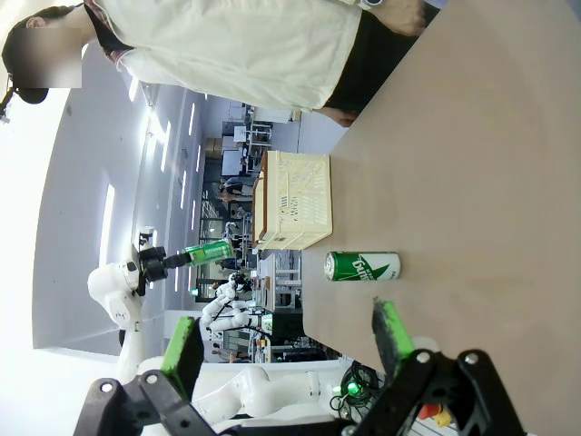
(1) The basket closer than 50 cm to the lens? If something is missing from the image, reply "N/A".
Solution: No
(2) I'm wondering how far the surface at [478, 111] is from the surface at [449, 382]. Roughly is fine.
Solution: Around 40 cm
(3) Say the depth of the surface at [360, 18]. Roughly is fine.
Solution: Around 57 cm
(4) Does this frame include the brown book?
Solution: No
